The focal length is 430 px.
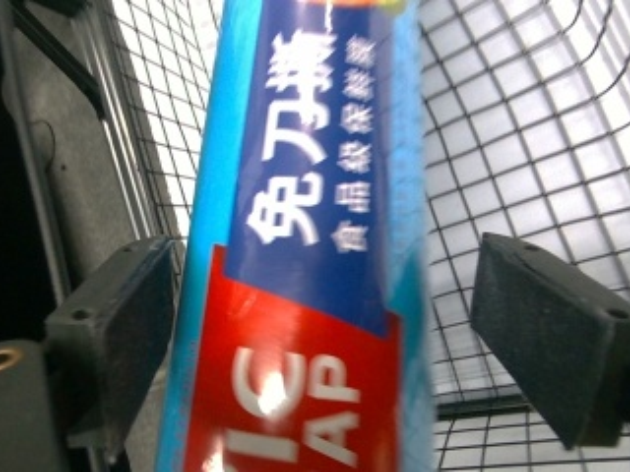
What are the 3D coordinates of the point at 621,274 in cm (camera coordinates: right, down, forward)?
(10.5, 1.3, 15.6)

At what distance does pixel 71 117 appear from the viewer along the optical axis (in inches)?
44.36

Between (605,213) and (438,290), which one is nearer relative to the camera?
(605,213)

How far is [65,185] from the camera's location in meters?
1.148

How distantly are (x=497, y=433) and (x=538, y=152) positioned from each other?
110mm

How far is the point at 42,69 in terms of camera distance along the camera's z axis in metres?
1.176

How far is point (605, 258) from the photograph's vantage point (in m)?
0.158

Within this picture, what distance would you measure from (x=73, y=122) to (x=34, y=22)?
0.260 meters

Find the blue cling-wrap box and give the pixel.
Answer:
(308, 236)

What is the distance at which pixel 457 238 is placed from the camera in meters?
0.177

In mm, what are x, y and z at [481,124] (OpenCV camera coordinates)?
(64, -43, 172)

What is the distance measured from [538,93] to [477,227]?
53mm

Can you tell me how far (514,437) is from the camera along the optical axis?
17.1cm

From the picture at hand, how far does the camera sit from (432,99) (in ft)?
0.587

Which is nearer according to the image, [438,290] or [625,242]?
[625,242]

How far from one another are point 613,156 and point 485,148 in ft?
0.133

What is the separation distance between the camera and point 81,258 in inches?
44.29
